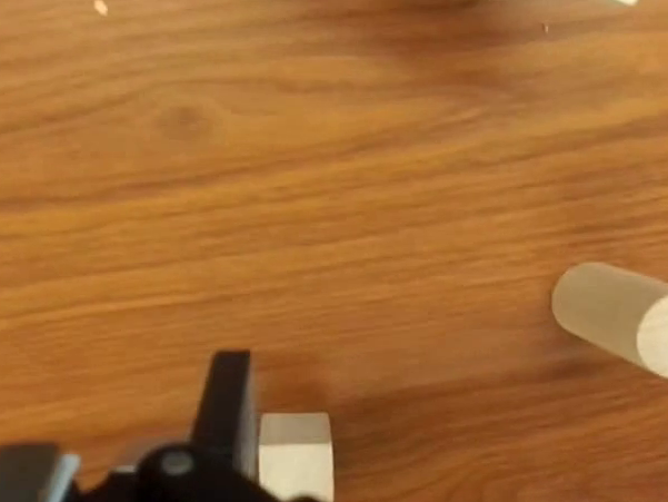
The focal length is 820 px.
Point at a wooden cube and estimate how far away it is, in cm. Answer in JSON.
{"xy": [296, 462], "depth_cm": 31.5}
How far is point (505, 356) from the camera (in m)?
0.348
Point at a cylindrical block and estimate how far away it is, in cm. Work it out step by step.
Pixel: (617, 312)
Edge pixels: (619, 356), (656, 278)
Apparent span = sqrt((656 - 619)^2 + (356 - 278)^2) = 86 px
Real span: about 3.1 cm
Distance = focal length * real span / apparent span = 820 * 3.1 / 86 = 29.6 cm
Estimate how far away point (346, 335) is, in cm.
34.2
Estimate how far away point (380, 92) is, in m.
0.318
